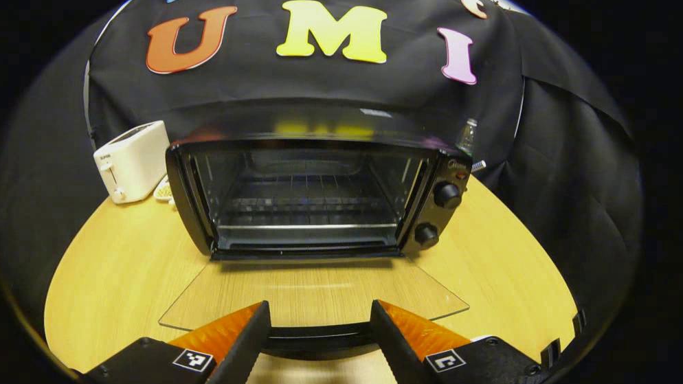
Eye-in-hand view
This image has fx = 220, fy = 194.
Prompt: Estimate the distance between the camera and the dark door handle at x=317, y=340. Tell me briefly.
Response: The depth is 120 mm.

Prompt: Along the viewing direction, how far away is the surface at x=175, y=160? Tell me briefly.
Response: 162 mm, roughly.

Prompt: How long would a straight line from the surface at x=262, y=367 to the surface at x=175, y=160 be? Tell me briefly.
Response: It comes to 249 mm.

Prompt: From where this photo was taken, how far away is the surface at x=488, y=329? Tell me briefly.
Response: Estimated at 188 mm.

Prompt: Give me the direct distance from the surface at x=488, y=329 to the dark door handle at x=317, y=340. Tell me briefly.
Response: They're about 247 mm apart.

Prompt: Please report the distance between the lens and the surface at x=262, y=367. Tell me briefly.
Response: Somewhere near 141 mm.

